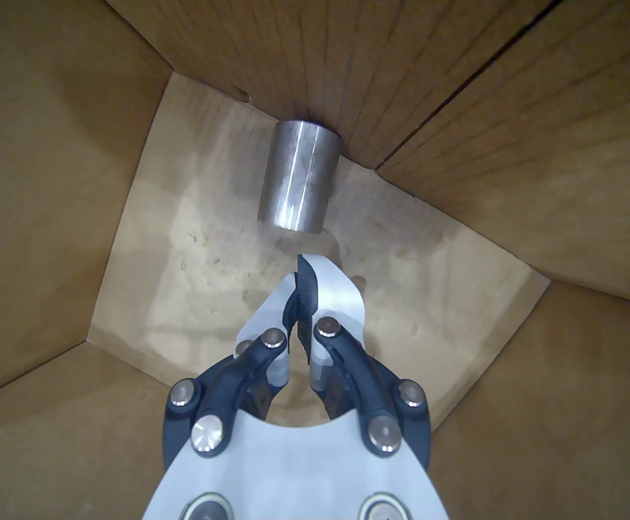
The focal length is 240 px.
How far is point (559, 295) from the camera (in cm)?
14.2
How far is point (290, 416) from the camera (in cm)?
19.0
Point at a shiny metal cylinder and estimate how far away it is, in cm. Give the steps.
Position in the image: (300, 181)
Endpoints: (288, 229), (311, 122)
Size in the image = sqrt((311 - 288)^2 + (229 - 122)^2) = 109 px
Actual size: about 5.3 cm
Distance from the camera = focal length * actual size / size in the image = 240 * 5.3 / 109 = 11.7 cm
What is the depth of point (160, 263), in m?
0.177
